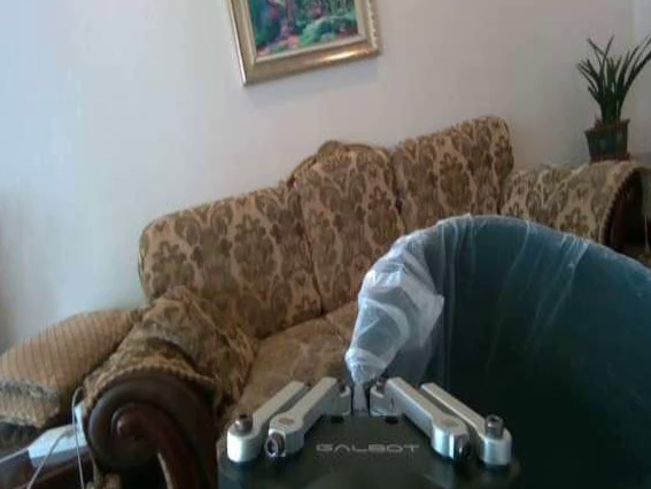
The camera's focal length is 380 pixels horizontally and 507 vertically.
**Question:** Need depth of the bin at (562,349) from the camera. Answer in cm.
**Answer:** Close to 28.5 cm.

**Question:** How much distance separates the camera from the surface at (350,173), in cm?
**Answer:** Looks like 191.2 cm.

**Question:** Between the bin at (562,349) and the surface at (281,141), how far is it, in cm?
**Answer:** Roughly 190.5 cm.

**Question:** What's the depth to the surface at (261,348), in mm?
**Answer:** About 1603 mm.

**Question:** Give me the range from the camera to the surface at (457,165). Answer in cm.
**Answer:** Maybe 201.7 cm.

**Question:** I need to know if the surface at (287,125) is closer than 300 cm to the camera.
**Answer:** Yes

